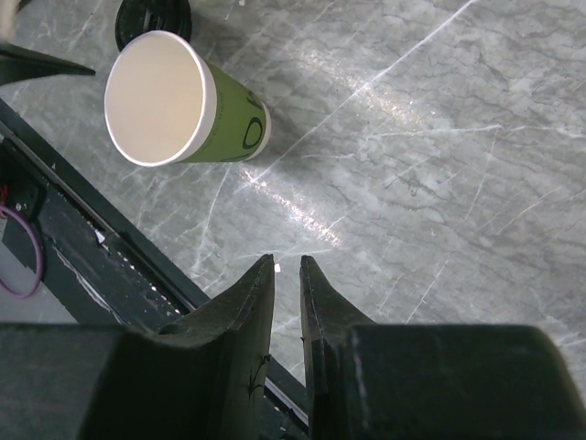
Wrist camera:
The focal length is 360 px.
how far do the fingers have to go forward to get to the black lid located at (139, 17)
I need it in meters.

0.280 meters.

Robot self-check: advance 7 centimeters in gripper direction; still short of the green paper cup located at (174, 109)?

Yes.

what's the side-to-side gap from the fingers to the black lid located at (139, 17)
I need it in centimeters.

Left: 14.9 centimeters.

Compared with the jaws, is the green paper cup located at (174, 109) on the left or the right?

Left.

